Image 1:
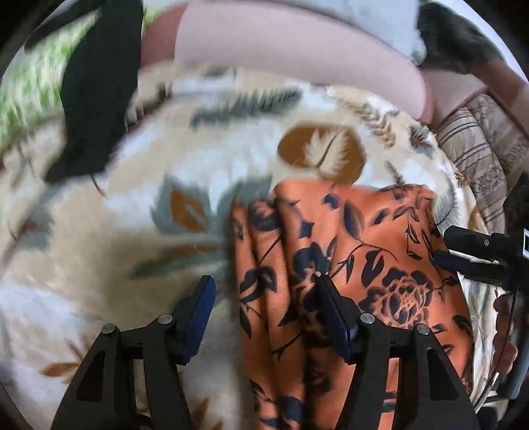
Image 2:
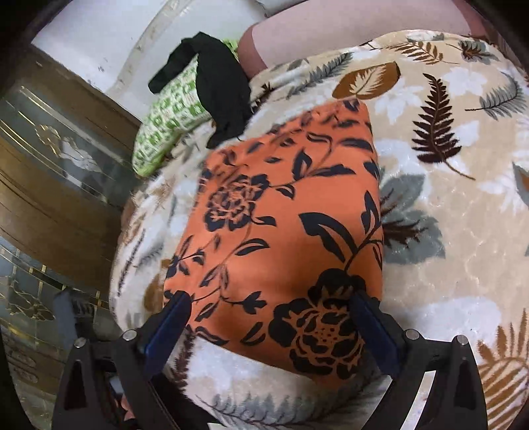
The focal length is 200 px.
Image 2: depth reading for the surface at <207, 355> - 0.204 m
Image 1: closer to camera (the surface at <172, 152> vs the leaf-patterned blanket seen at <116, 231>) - the leaf-patterned blanket seen at <116, 231>
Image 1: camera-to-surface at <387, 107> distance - 0.352 m
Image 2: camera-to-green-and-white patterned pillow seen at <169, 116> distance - 0.476 m
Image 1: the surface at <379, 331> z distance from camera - 0.064 m
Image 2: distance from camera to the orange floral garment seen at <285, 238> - 0.149 m
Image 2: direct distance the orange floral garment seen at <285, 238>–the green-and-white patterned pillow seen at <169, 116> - 0.564 m
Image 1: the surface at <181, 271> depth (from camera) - 0.147 m
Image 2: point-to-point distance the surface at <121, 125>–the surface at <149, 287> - 1.101 m
